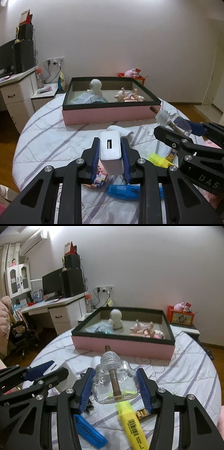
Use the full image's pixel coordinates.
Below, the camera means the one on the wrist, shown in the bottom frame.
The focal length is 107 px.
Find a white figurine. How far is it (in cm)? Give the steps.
Position in the image: (115, 319)
Edge pixels: (114, 308), (116, 329)
Span in the image = √((116 − 114)² + (329 − 308)²) = 21 px
Physical span ≈ 7.5 cm
Depth = focal length × physical span / span in the image = 107 × 7.5 / 21 = 38.2 cm
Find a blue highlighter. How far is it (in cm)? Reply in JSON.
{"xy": [89, 431], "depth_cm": 11.7}
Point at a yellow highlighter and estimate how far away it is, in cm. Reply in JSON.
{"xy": [132, 420], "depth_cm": 12.9}
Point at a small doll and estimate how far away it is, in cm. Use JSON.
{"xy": [143, 331], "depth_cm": 29.8}
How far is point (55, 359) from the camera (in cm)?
27.1
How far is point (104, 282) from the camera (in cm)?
124.7
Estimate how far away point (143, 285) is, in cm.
115.5
